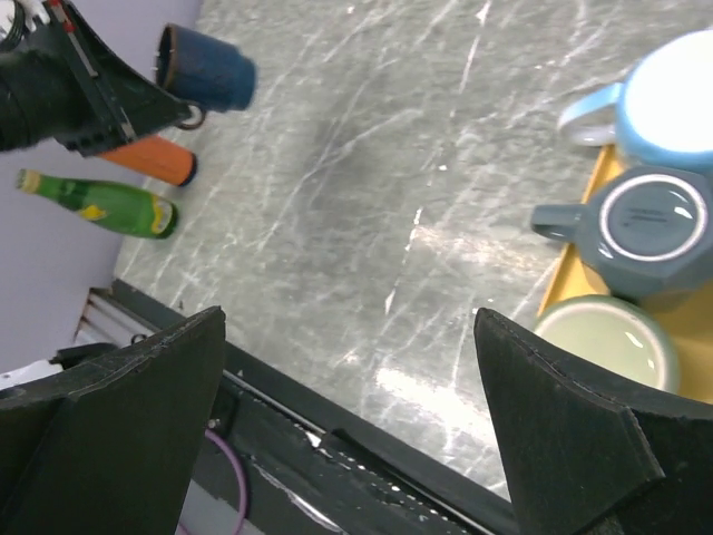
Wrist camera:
<question>how far till the fingertips are even with the yellow tray at (x=686, y=323)
Measure in cm.</question>
<answer>around 8.2 centimeters</answer>
<question>How far are the fingers' ends from the dark blue mug at (x=202, y=69) in cm?</question>
<answer>around 32.7 centimeters</answer>
<question>how far sideways is the yellow tray at (x=686, y=323) from the tool tip
Measure in cm.</question>
<answer>right 22.8 centimeters</answer>
